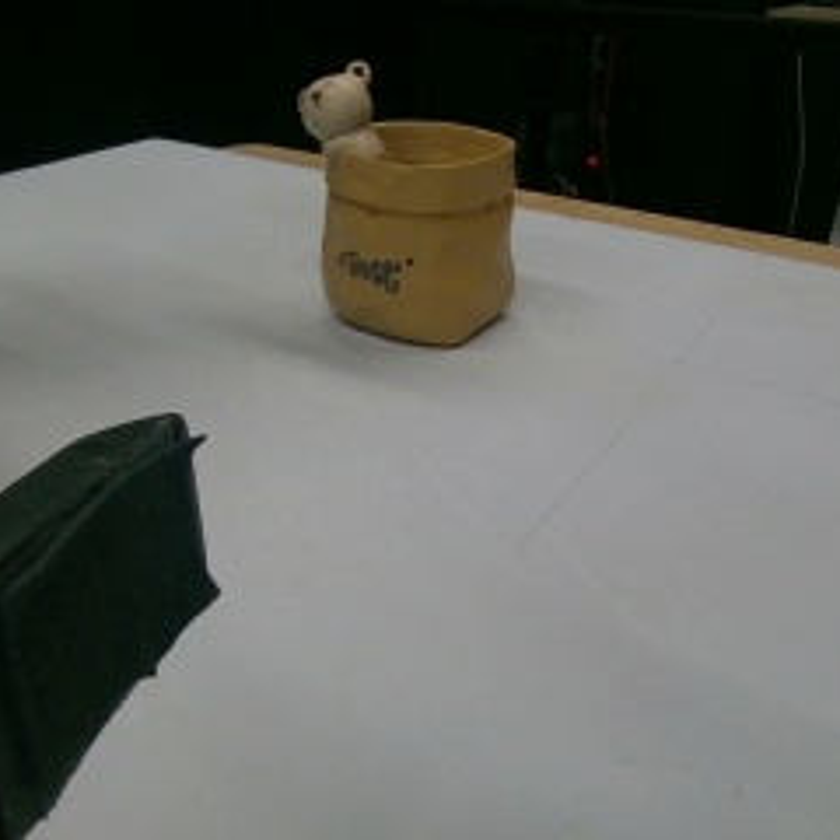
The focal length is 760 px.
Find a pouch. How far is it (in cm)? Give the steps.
Location: (418, 229)
Edges: (323, 232), (509, 232)
Size in pixels = 509 - 323 = 186 px
Actual size ~ 7.7 cm
Depth = focal length * actual size / size in pixels = 760 * 7.7 / 186 = 31.5 cm
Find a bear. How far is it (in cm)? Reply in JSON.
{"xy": [341, 110], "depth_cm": 28.8}
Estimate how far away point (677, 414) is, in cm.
28.1
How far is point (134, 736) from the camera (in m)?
0.165
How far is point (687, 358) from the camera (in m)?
0.319
